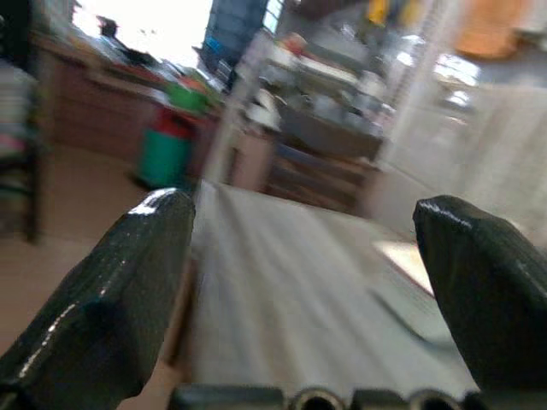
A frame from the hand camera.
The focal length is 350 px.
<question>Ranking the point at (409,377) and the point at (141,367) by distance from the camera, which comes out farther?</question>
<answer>The point at (409,377) is deeper.</answer>
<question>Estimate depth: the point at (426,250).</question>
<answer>Roughly 9.7 centimetres from the viewpoint.</answer>
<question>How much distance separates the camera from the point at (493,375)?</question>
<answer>I'd estimate 7.2 centimetres.</answer>
